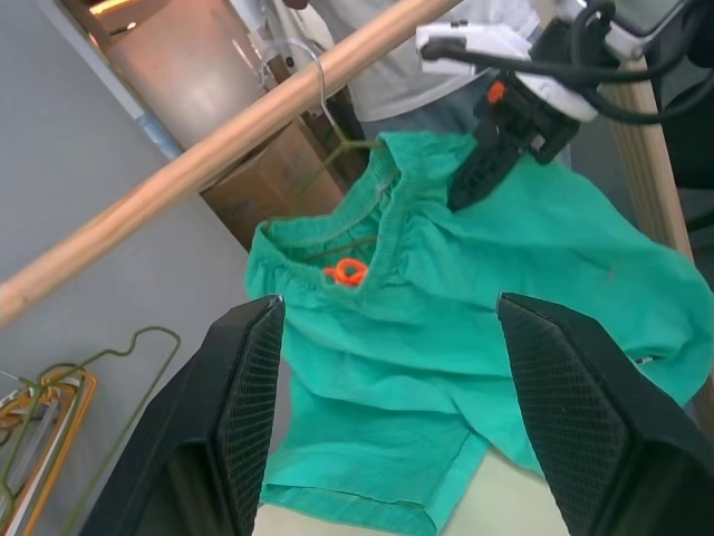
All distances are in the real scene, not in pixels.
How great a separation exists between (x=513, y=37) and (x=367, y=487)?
13.87 inches

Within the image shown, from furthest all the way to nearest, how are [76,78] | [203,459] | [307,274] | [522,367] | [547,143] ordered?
1. [76,78]
2. [307,274]
3. [547,143]
4. [522,367]
5. [203,459]

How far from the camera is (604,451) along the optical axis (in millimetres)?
64

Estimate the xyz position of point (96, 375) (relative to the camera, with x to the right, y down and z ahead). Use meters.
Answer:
(-0.345, 0.140, 0.568)

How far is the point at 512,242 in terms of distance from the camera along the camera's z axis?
33.2 centimetres

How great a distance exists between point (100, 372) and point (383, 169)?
0.48 m

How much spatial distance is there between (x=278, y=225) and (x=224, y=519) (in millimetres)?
339

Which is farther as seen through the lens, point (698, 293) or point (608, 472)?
point (698, 293)

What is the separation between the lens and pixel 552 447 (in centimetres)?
7.9

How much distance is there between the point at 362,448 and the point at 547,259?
0.740ft

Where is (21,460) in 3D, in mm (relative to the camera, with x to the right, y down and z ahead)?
(-353, 201, 450)

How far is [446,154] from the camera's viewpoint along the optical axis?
1.077ft

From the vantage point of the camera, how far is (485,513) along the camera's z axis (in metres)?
0.32

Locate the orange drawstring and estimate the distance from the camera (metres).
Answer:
[348,271], 0.374 metres

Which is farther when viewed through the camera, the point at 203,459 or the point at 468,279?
the point at 468,279

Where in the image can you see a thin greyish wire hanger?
(325, 106)

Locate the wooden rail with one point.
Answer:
(213,168)

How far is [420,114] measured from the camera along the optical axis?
33.99 inches

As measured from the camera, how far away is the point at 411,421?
386mm

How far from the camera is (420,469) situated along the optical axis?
0.35 m
